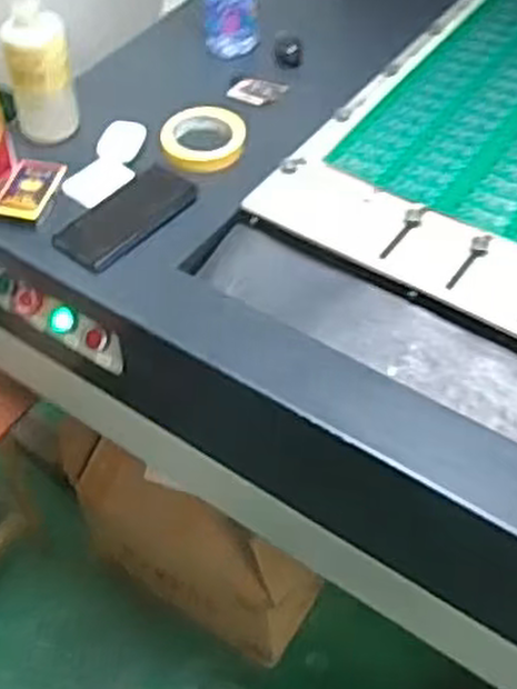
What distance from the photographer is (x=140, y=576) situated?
1.52 m

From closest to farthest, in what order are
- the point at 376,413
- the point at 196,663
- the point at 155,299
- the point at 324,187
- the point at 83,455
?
the point at 376,413 < the point at 155,299 < the point at 324,187 < the point at 83,455 < the point at 196,663

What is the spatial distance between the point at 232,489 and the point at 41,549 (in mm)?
676

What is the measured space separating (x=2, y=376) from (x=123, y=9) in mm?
1287

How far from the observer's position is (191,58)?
118.1 cm

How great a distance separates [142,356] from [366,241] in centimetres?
31.9

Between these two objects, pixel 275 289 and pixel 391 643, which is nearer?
pixel 275 289

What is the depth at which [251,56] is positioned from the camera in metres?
1.18

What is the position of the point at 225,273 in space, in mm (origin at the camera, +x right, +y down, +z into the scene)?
(-37, -77, 933)

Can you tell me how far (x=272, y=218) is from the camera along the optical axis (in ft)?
3.19

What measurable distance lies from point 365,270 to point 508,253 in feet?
0.49

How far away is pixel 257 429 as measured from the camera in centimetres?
107.3

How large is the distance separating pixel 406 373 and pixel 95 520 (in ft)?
2.60

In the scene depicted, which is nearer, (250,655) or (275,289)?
(275,289)

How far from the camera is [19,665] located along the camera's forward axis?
1.50 m

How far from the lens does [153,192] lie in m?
1.00

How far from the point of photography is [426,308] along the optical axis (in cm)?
89.3

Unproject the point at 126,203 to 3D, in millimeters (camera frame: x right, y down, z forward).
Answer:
(-155, -164, 992)

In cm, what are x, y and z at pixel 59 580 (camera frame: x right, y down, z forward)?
(-37.9, 45.1, 158.3)

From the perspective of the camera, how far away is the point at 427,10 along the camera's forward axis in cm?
123.9

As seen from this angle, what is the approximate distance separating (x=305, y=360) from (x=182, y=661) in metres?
0.93

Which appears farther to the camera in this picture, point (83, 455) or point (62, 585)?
point (62, 585)

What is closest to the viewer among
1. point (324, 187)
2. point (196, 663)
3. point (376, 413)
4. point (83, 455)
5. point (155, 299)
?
point (376, 413)
